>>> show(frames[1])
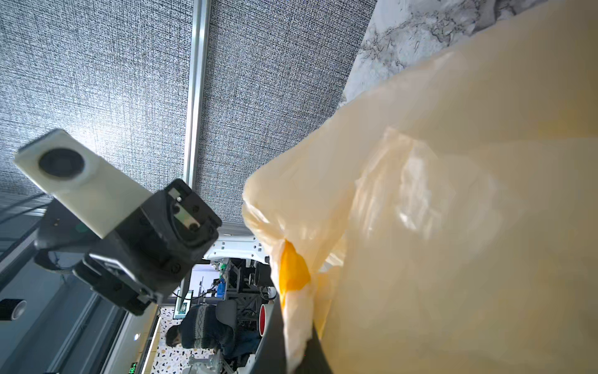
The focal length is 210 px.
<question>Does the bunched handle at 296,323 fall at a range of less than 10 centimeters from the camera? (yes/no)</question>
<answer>yes</answer>
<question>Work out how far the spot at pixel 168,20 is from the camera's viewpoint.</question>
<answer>approx. 50 centimeters</answer>
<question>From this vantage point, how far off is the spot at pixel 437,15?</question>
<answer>approx. 33 centimeters</answer>
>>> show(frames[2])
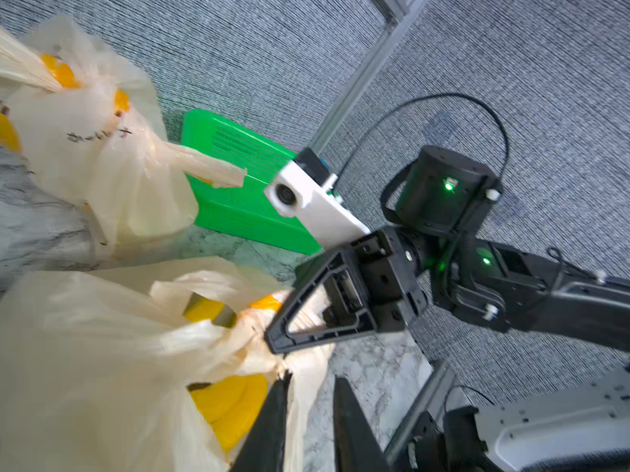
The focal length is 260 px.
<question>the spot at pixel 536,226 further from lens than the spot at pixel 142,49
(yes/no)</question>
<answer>yes</answer>
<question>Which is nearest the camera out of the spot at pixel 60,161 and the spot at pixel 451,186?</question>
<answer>the spot at pixel 451,186</answer>
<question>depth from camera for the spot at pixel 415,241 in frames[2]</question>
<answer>approx. 24 centimeters</answer>
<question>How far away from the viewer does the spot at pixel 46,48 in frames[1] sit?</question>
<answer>approx. 48 centimeters</answer>
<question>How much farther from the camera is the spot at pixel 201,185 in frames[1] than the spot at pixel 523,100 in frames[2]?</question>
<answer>16 centimeters</answer>
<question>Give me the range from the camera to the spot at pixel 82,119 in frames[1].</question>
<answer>approx. 57 centimeters</answer>
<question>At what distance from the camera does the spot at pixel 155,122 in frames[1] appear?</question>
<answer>approx. 60 centimeters</answer>
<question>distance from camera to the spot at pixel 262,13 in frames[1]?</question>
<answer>approx. 53 centimeters</answer>
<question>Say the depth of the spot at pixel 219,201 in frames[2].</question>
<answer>approx. 41 centimeters</answer>
